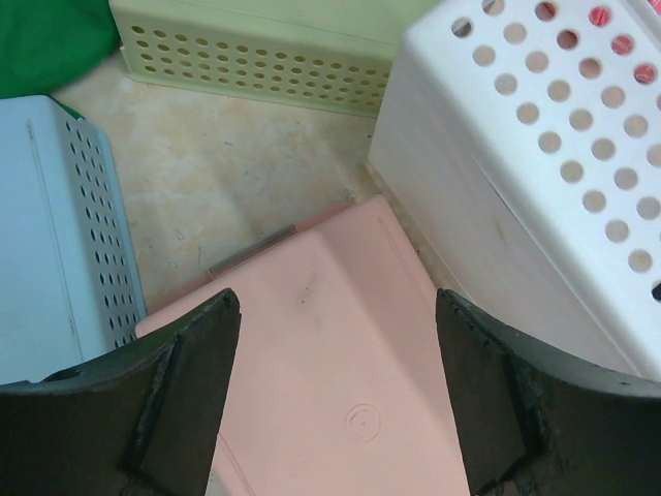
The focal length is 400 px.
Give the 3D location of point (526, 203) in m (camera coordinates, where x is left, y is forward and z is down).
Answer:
(-0.083, 0.176, -0.020)

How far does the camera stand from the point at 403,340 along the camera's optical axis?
0.284m

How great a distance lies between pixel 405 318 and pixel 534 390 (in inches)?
8.46

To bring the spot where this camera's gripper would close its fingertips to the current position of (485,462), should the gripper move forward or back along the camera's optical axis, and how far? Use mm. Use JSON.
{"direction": "back", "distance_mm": 52}

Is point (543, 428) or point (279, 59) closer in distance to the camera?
point (543, 428)

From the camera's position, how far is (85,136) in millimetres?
289

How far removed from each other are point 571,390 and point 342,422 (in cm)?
22.7

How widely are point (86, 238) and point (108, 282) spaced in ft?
0.116

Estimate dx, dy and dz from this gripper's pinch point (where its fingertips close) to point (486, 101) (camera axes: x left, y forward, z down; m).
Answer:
(-0.065, 0.025, -0.083)

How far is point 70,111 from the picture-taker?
0.323 metres

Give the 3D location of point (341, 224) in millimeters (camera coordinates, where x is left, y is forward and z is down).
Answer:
(-4, 284, -17)

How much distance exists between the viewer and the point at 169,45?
30.0 centimetres

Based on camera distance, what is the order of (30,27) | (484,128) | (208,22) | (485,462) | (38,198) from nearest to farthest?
(485,462) → (484,128) → (38,198) → (208,22) → (30,27)

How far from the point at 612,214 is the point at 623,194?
1.0 centimetres

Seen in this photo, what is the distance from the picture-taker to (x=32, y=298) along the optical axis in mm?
232

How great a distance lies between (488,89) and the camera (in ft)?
0.574

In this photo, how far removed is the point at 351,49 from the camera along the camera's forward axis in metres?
0.304

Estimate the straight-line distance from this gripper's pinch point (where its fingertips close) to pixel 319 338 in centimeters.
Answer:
12.8

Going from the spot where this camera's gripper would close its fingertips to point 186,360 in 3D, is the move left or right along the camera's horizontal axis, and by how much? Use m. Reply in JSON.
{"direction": "left", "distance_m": 0.037}

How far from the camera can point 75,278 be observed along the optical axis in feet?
0.785

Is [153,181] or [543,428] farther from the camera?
[153,181]

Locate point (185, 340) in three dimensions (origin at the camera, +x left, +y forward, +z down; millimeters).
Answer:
(37, 98, 22)

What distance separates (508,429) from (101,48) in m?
0.378

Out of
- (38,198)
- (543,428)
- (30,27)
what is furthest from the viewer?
(30,27)

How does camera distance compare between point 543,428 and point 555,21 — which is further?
point 555,21

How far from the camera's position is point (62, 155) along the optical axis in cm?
24.6

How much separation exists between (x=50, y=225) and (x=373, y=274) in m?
0.205
